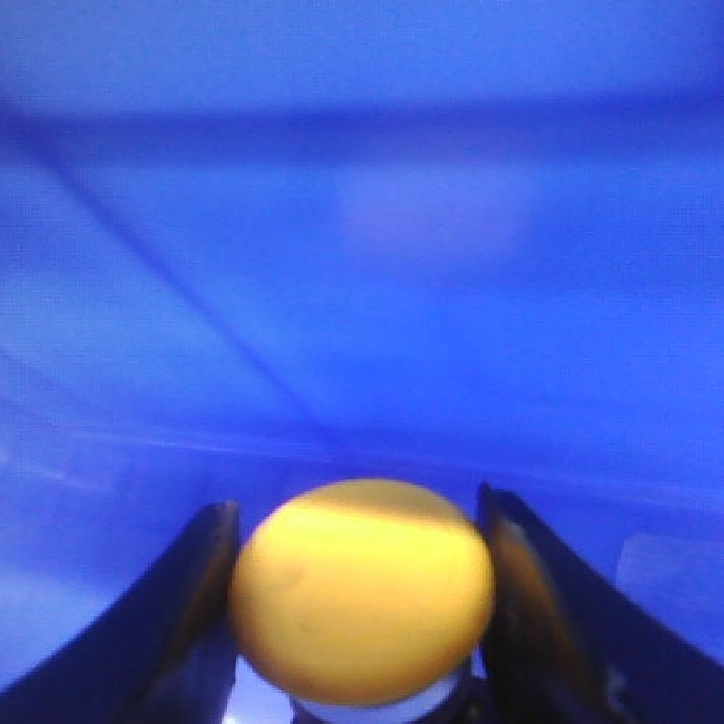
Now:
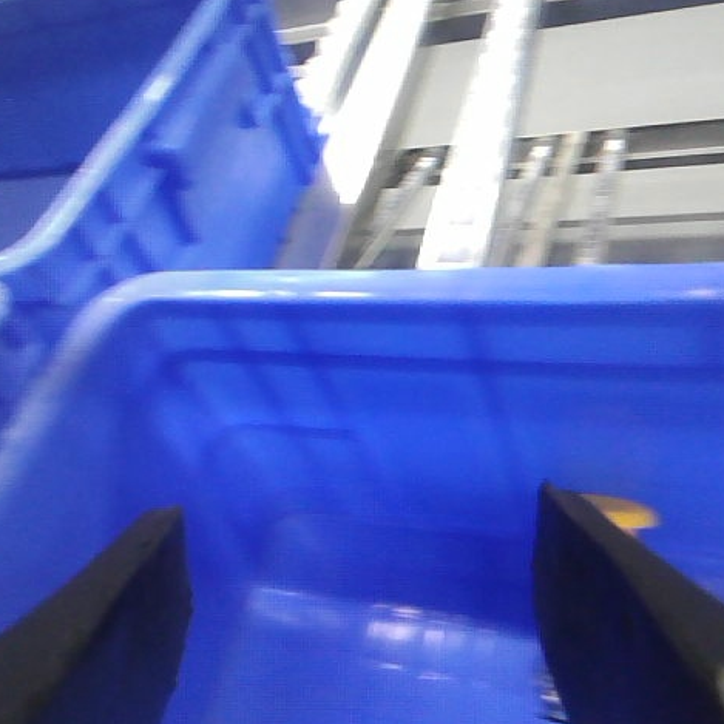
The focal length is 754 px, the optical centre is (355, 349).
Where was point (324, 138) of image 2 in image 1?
out of view
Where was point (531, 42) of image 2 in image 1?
out of view
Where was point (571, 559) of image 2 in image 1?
on the gripper
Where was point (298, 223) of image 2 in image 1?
out of view
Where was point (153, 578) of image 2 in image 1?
on the gripper
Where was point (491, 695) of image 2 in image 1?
out of view
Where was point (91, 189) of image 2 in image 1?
out of view
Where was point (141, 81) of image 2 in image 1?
out of view
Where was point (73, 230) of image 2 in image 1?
out of view
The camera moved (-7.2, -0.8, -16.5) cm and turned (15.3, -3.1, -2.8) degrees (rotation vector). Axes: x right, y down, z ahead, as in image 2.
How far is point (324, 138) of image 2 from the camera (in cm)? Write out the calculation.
Same point in image 1: out of view, so can't triangulate
Depth ≈ 57.4 cm
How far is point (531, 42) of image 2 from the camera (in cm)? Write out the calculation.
Same point in image 1: out of view, so can't triangulate
Depth ≈ 66.6 cm
